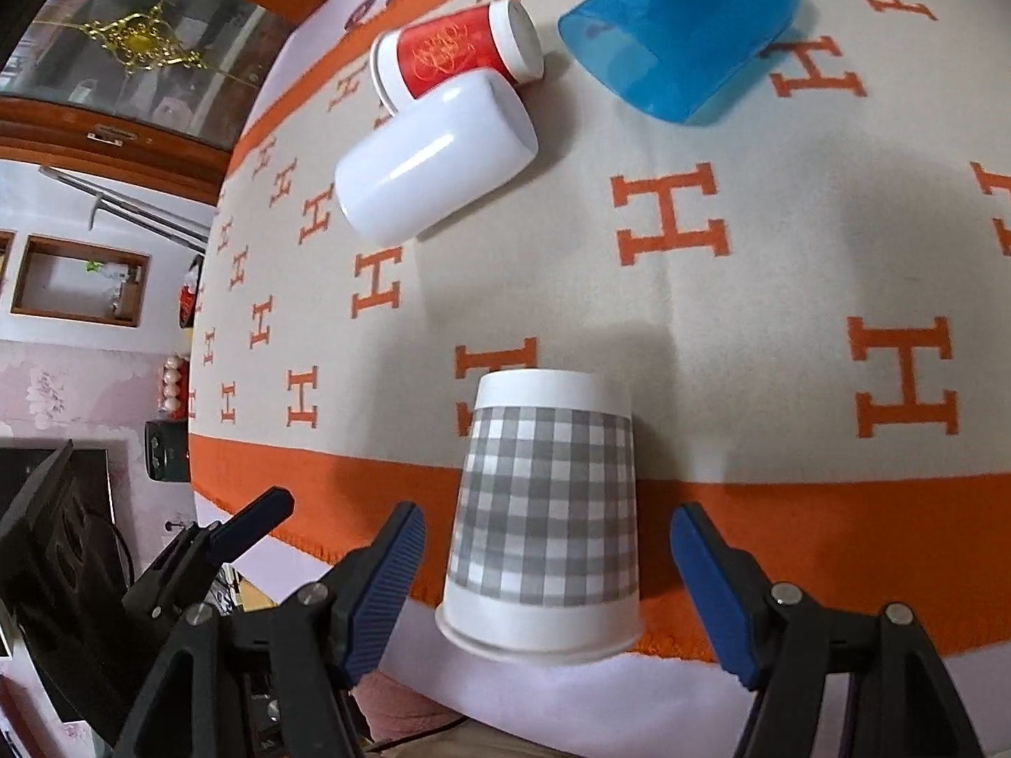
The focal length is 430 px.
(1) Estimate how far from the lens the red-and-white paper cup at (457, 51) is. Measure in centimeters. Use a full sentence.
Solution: The camera sees the red-and-white paper cup at (457, 51) at a depth of 15.6 centimeters.
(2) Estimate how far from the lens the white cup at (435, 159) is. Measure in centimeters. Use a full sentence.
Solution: The camera sees the white cup at (435, 159) at a depth of 16.1 centimeters.
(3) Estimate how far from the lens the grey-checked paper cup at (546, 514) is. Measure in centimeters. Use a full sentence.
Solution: The camera sees the grey-checked paper cup at (546, 514) at a depth of 11.5 centimeters.
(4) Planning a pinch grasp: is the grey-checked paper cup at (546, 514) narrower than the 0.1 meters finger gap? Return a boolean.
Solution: True
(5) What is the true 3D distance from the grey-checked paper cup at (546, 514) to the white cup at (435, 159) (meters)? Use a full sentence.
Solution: In the real scene, the grey-checked paper cup at (546, 514) and the white cup at (435, 159) are separated by 0.151 meters, point to point.
